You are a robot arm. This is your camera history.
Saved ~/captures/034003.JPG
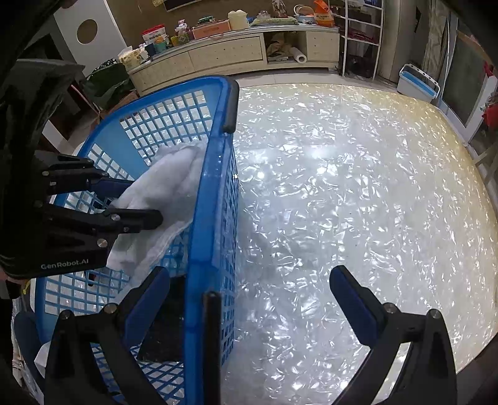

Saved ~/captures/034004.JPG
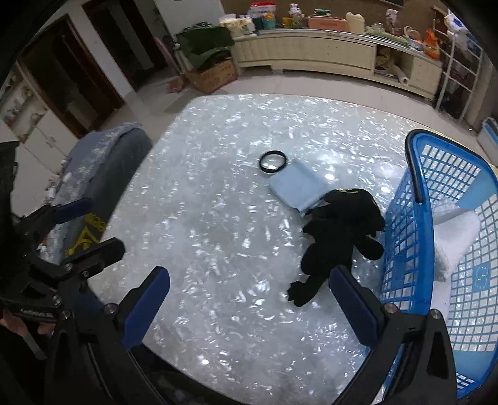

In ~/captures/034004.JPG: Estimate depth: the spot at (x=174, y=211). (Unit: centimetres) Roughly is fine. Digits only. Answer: 30
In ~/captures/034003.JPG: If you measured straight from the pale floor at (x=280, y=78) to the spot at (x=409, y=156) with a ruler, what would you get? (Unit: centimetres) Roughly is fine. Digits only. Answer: 125
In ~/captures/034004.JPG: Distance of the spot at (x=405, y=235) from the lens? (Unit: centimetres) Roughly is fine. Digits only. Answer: 13
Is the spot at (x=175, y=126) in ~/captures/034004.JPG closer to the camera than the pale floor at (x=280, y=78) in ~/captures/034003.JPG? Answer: yes
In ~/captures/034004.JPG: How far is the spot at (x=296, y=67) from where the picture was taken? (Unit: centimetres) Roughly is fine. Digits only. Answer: 112
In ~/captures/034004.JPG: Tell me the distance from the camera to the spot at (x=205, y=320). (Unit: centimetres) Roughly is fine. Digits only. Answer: 22
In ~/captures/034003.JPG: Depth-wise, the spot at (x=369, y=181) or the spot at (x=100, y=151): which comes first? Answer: spot at (x=100, y=151)
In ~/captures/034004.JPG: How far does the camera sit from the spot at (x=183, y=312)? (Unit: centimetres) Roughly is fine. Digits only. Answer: 23
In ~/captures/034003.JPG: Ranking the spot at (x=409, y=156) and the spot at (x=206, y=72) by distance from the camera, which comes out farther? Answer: spot at (x=206, y=72)
